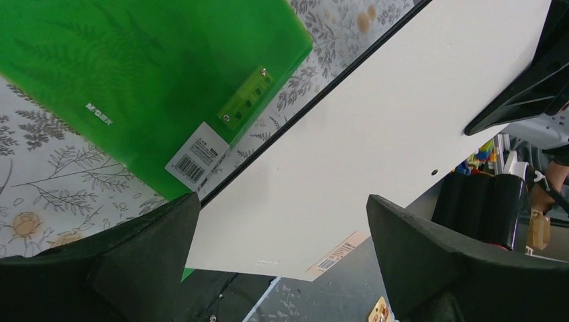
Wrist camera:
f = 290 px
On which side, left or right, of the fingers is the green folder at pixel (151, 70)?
Left

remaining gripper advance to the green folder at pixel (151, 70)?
About 7.4 inches

